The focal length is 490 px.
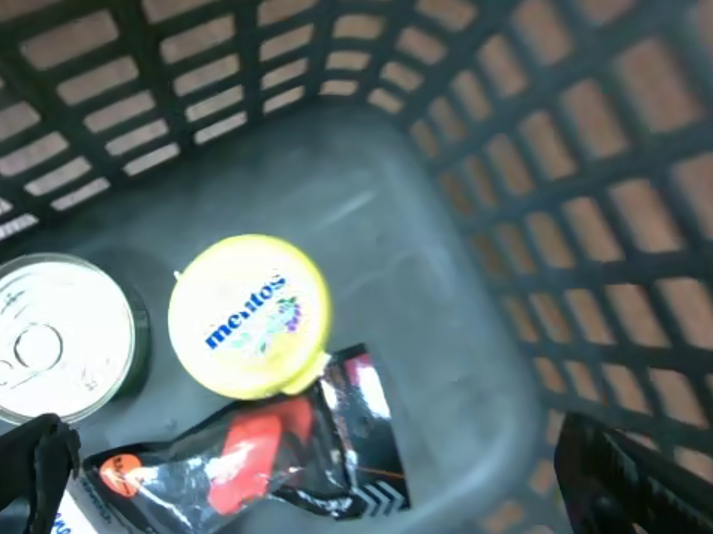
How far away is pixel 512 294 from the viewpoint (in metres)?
0.26

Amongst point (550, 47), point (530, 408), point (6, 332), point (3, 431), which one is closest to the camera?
point (550, 47)

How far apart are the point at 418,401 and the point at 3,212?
0.722 ft

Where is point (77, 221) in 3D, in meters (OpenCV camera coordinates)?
(-0.138, -0.023, 0.229)

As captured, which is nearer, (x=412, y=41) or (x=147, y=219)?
(x=412, y=41)

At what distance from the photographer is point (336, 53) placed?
0.716 ft

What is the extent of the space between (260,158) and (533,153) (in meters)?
0.13

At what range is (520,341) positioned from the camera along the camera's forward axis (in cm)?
26.8

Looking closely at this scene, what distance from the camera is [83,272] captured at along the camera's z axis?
0.679 feet

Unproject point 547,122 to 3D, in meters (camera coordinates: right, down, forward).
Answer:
(0.069, -0.053, 0.183)

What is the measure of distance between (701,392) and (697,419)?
12 mm

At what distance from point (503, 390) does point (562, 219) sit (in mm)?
114

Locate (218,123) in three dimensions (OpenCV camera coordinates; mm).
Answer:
(-65, -67, 223)

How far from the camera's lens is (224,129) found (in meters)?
0.23

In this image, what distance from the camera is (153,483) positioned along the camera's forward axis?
0.21 m

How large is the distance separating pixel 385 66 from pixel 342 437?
17.7cm

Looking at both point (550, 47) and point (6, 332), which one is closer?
point (550, 47)

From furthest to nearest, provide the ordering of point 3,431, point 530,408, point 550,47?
point 530,408 > point 3,431 > point 550,47

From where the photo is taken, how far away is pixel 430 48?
0.685 feet

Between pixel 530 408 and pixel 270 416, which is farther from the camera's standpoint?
pixel 530 408

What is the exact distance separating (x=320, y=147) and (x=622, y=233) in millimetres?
149

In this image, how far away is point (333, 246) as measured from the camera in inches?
10.35

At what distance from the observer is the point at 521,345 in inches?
10.54
